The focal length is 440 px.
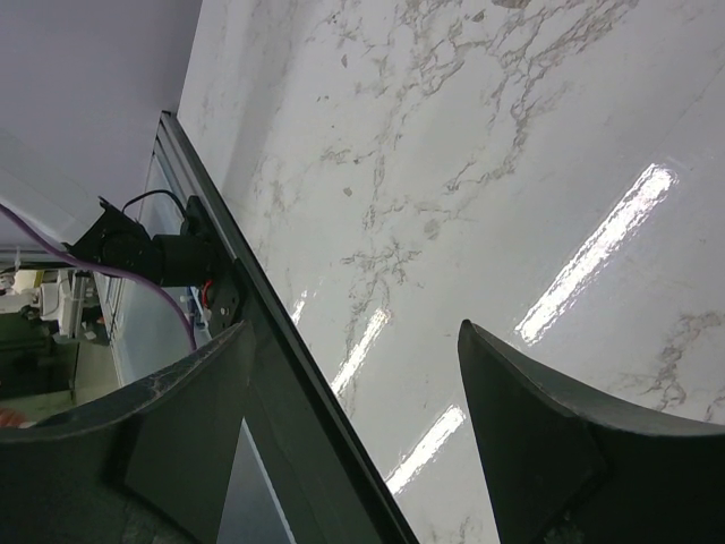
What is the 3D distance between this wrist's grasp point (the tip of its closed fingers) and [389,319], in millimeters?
171

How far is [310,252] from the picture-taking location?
1.287 feet

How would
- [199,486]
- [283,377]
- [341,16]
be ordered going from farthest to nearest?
[283,377] → [341,16] → [199,486]

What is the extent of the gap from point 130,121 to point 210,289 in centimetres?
35.7

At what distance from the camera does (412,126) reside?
298 millimetres

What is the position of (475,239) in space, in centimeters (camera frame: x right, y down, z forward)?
(6.8, -2.0, 26.1)

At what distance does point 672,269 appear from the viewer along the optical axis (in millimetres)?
185

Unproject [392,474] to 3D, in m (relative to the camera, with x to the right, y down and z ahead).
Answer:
(0.023, 0.145, 0.317)

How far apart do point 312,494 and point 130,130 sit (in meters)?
0.624

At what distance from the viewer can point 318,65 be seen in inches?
14.91

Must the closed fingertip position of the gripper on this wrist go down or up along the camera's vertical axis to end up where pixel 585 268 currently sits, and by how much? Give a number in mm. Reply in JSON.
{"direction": "up", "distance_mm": 23}

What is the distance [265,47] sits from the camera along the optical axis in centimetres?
45.0

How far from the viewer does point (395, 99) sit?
1.013 feet

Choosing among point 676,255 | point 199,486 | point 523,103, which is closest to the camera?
point 199,486

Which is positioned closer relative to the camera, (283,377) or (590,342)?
(590,342)

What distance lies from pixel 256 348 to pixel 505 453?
1.289 ft

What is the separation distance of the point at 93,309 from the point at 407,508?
1342mm

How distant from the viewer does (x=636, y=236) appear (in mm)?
196

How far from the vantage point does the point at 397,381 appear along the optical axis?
1.026 feet

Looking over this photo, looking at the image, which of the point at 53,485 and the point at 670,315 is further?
the point at 670,315

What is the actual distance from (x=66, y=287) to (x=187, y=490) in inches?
58.56

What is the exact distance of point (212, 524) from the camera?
10.9 cm

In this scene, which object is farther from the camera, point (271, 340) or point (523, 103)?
point (271, 340)

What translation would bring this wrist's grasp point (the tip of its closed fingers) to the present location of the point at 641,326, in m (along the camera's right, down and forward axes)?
(0.127, 0.003, 0.046)

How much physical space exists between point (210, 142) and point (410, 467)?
457 millimetres

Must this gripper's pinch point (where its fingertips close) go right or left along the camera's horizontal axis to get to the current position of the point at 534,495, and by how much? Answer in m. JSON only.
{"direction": "right", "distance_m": 0.036}

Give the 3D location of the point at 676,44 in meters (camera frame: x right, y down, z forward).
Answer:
(0.132, -0.095, 0.183)
